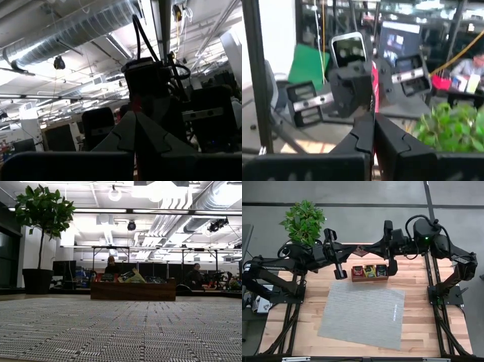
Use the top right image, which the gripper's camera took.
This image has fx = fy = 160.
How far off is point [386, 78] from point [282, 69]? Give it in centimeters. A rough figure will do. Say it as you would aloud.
Three hundred sixty-three centimetres.
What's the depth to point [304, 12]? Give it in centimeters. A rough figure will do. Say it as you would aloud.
Three hundred thirty-eight centimetres.
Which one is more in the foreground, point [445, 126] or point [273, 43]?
Point [445, 126].
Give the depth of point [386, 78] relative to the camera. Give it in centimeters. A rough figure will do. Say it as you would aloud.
Nineteen centimetres.
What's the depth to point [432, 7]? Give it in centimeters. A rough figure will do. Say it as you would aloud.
Three hundred fourteen centimetres.
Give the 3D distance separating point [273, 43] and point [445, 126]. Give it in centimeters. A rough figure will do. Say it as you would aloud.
Three hundred forty-four centimetres.
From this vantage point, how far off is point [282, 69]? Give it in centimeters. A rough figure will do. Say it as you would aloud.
Three hundred thirty-five centimetres.
